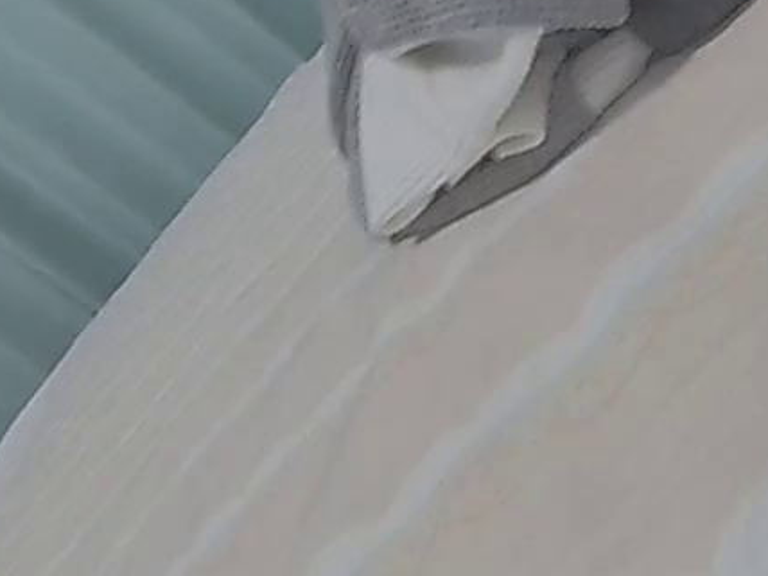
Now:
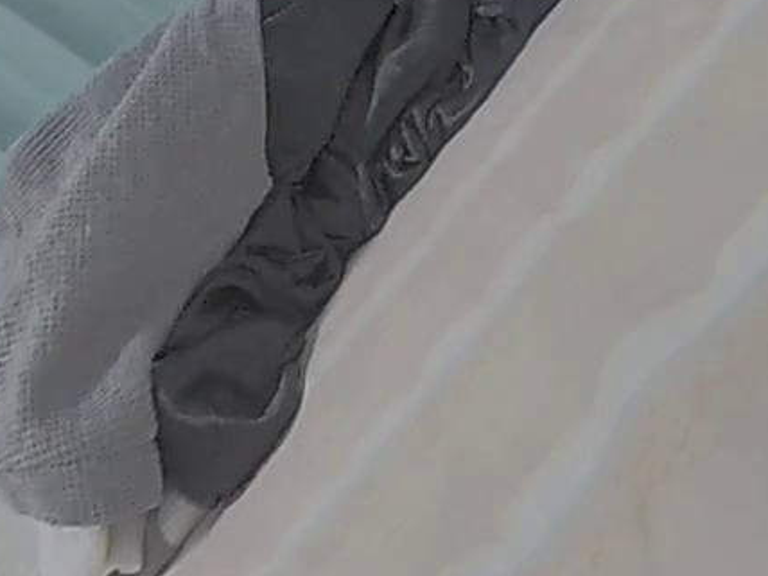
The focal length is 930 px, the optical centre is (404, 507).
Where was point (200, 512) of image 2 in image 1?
[646, 61]
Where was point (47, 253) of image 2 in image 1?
out of view
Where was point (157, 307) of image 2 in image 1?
out of view
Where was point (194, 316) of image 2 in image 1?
out of view
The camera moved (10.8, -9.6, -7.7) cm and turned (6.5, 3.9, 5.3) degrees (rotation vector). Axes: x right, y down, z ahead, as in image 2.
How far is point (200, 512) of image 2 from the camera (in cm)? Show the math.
In image 1: (646, 61)
Lens distortion: too large to triangulate
Estimated depth ≈ 32.0 cm
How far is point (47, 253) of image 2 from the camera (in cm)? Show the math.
In image 1: out of view, so can't triangulate
Estimated depth ≈ 29.3 cm
